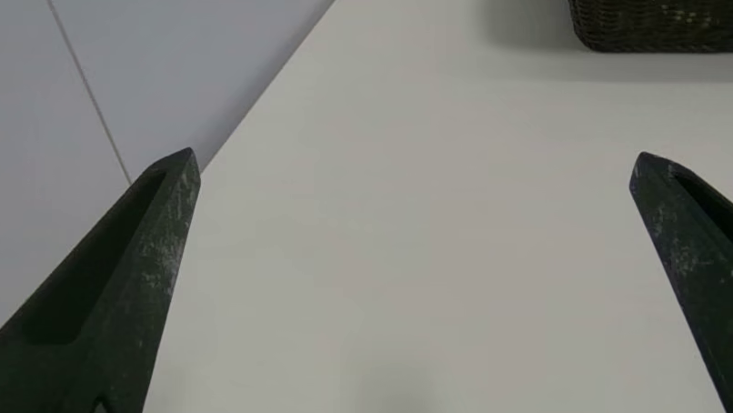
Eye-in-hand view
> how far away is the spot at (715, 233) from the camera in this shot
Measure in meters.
about 0.096 meters
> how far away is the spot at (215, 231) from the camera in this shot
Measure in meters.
about 0.348 meters
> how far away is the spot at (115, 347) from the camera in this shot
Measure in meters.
about 0.080 meters
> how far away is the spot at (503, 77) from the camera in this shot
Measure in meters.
about 0.452 meters
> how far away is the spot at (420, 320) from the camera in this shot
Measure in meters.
about 0.280 meters
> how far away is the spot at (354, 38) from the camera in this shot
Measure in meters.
about 0.545 meters
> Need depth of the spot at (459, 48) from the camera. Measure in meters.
about 0.502 meters
